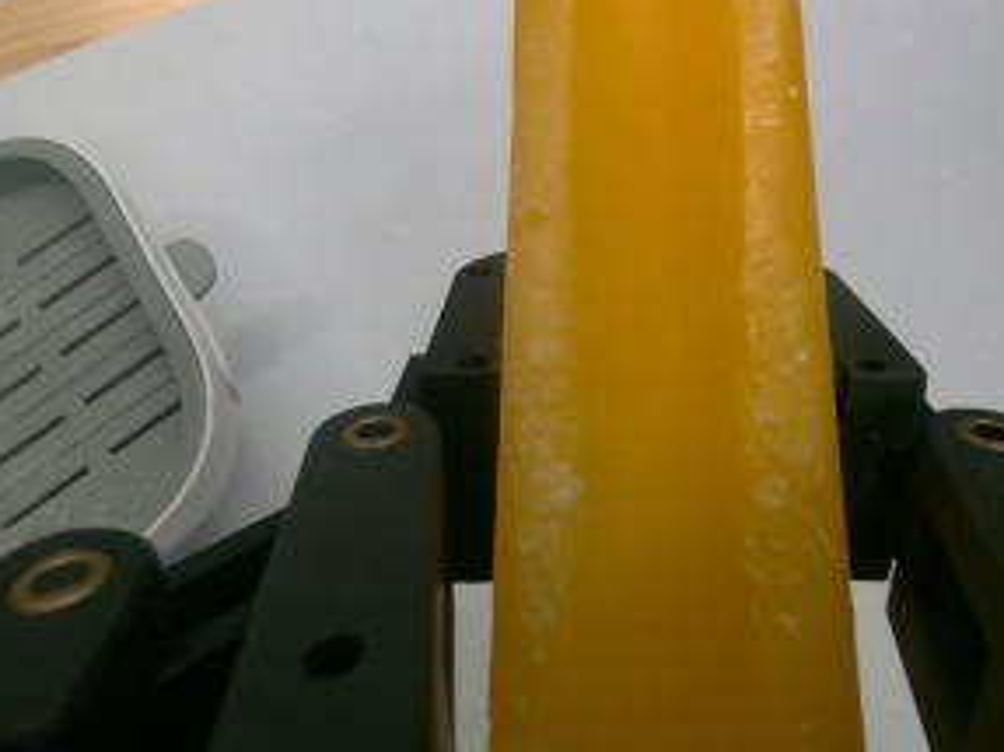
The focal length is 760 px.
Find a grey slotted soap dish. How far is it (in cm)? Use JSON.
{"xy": [15, 376], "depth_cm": 20.3}
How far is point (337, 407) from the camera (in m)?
0.241
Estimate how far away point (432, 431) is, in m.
0.078
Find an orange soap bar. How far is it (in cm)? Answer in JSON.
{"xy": [662, 369], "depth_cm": 7.4}
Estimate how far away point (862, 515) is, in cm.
8.5
